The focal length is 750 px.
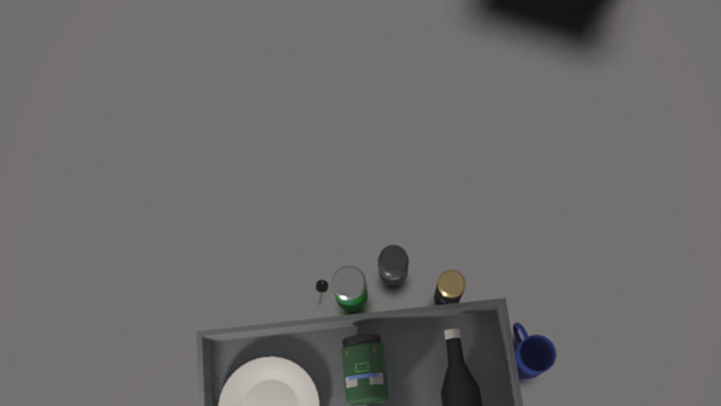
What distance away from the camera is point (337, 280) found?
1.417 meters

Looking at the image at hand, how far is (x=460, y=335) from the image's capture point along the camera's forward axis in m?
1.492

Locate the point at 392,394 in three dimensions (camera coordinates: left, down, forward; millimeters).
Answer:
(-63, 374, 1460)

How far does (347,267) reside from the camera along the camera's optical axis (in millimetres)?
1425

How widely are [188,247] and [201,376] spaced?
29.1cm

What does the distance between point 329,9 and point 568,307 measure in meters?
0.861

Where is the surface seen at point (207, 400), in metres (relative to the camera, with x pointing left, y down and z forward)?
(0.292, 0.376, 1.427)

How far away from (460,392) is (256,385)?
40.1 cm

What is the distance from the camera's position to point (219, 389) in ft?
4.845

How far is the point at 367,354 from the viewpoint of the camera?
1407mm

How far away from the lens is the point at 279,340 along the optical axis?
1504 mm

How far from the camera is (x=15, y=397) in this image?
149.1cm

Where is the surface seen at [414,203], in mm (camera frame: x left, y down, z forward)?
(-115, 2, 1590)

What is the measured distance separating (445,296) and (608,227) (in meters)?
0.412

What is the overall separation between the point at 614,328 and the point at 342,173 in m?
0.647

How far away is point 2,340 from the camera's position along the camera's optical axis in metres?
1.530

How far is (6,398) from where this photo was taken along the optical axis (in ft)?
4.892
